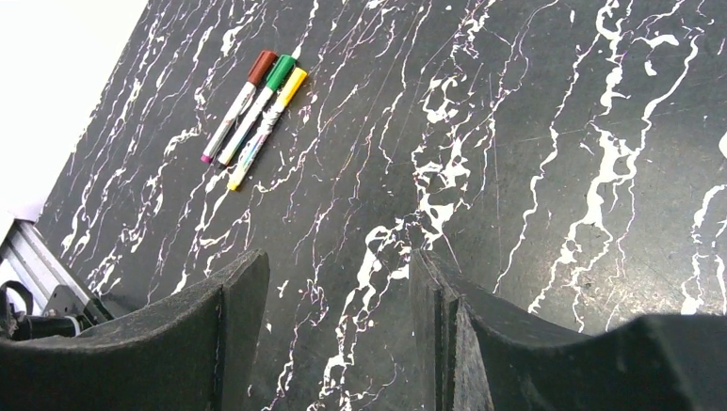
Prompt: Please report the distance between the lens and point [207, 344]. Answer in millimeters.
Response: Roughly 85 mm

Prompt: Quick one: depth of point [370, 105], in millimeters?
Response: Roughly 363 mm

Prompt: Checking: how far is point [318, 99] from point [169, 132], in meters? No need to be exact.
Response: Roughly 0.23 m

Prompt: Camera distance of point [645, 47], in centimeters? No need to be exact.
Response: Roughly 27 cm

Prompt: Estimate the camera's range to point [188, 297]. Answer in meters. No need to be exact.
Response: Roughly 0.09 m

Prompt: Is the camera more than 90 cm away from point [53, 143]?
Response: No

